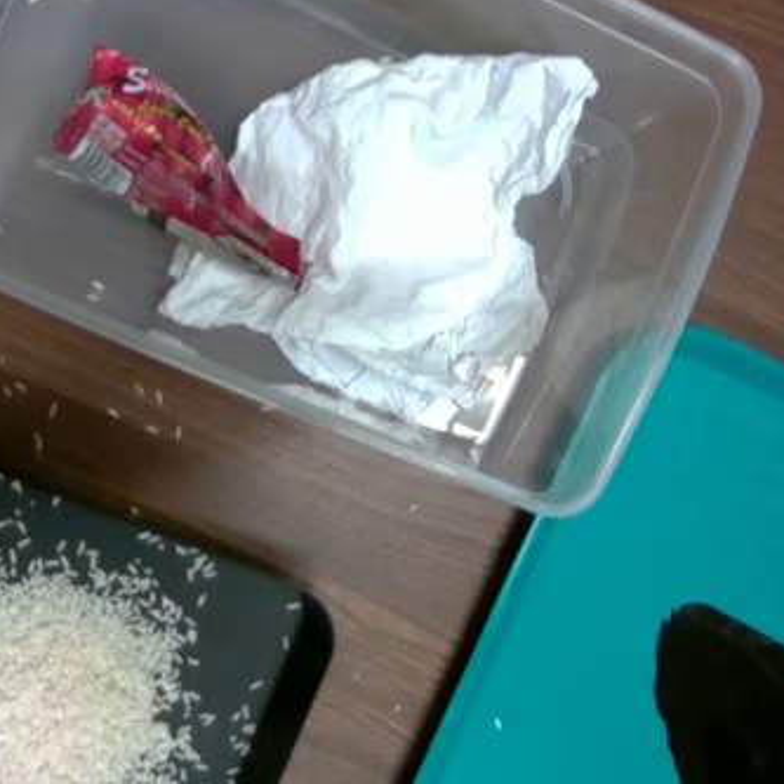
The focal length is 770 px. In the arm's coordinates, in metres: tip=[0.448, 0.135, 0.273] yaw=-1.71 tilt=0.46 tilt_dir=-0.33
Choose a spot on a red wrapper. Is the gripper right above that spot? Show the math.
Red wrapper: at (135, 144)
Spot straight below the gripper: (242, 428)
Gap right in the picture ~ -0.050 m
Gap up in the picture ~ 0.129 m
Picture right, in the arm's axes = (cos(yaw), sin(yaw)) = (cos(-1.71), sin(-1.71)) = (-0.139, -0.990)
Picture up, in the arm's axes = (-sin(yaw), cos(yaw)) = (0.990, -0.139)
Move = gap right * picture right + gap up * picture up = -0.050 * (-0.139, -0.990) + 0.129 * (0.990, -0.139) = (0.135, 0.032) m
New position = tip + move = (0.448, 0.135) + (0.135, 0.032) = (0.583, 0.167) m
Length of the move = sqrt(0.135**2 + 0.032**2) = 0.139 m
Lined up (within 0.02 m)? 0.139 >= 0.02, so no
